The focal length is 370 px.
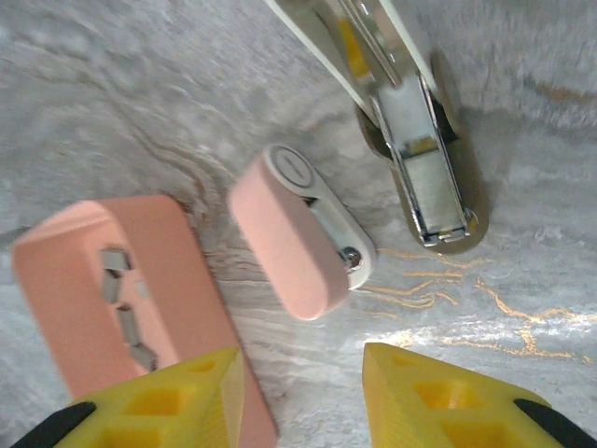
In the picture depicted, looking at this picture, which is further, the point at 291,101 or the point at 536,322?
the point at 291,101

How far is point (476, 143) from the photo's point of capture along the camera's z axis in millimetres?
122

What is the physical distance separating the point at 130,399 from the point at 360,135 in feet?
0.37

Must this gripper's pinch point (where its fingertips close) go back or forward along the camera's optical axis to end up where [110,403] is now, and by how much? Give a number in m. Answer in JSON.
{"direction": "back", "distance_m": 0.029}

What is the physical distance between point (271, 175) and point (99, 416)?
91 mm

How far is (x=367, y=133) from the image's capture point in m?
0.11

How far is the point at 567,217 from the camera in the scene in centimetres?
11.5

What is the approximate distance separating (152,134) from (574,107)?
186 mm

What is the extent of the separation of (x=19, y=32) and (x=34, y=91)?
1.41 inches

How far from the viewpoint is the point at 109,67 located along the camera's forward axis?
0.20 meters

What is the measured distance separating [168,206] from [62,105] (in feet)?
0.37

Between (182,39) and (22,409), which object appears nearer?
(182,39)

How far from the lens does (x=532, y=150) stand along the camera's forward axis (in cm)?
11.5

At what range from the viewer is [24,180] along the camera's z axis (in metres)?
0.28

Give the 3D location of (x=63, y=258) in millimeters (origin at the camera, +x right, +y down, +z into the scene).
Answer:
(-164, 23, 250)

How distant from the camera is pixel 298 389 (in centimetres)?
19.7

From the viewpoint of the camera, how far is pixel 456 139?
11.2cm

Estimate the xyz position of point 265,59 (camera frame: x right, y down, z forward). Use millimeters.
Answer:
(-14, -69, 152)

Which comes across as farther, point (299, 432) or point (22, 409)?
point (22, 409)

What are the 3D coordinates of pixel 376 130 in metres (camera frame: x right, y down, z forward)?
(0.024, -0.030, 0.116)

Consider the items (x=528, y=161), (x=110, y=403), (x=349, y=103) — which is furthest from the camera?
(x=349, y=103)

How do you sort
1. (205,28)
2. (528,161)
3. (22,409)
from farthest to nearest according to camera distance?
1. (22,409)
2. (205,28)
3. (528,161)

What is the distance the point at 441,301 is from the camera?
144 mm

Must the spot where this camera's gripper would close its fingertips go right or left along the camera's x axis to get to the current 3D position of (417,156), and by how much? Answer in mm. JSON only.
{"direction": "right", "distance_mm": 36}

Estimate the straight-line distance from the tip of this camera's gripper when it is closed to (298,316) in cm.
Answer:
3.4

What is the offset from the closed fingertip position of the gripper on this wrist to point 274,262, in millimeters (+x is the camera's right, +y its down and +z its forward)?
(-10, -22, 37)
